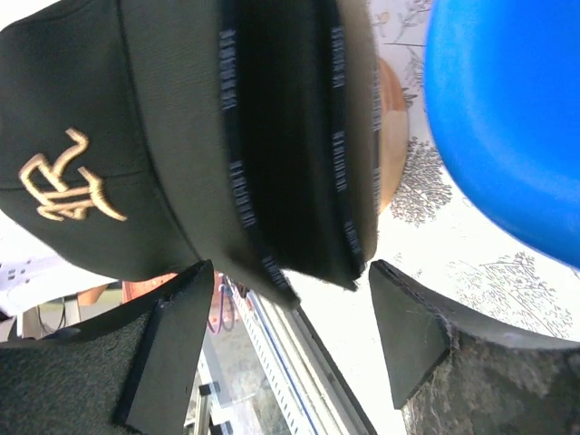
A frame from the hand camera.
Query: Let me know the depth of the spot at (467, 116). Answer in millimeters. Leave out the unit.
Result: 77
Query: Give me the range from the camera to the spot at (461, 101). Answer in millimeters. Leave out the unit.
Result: 78
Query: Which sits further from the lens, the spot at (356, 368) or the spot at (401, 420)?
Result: spot at (356, 368)
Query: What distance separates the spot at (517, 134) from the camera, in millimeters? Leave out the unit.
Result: 73
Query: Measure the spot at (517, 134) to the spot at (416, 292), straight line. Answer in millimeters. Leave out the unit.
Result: 50
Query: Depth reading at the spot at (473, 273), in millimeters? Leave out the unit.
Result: 217
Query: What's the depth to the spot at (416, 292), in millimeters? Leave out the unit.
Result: 103
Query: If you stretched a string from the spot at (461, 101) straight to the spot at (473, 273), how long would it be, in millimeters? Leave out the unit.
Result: 168
